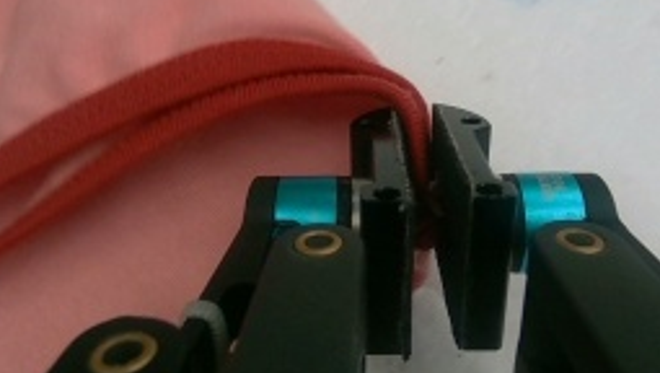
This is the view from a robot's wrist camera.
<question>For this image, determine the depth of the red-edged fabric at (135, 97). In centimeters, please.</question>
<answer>9.5 centimeters</answer>
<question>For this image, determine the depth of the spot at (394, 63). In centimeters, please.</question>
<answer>14.1 centimeters</answer>
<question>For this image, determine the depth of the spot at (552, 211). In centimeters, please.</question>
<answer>8.4 centimeters</answer>
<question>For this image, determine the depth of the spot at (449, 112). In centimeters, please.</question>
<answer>10.2 centimeters</answer>
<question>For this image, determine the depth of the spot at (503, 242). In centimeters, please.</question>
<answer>8.3 centimeters</answer>
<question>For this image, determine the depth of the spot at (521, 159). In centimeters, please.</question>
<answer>12.8 centimeters</answer>
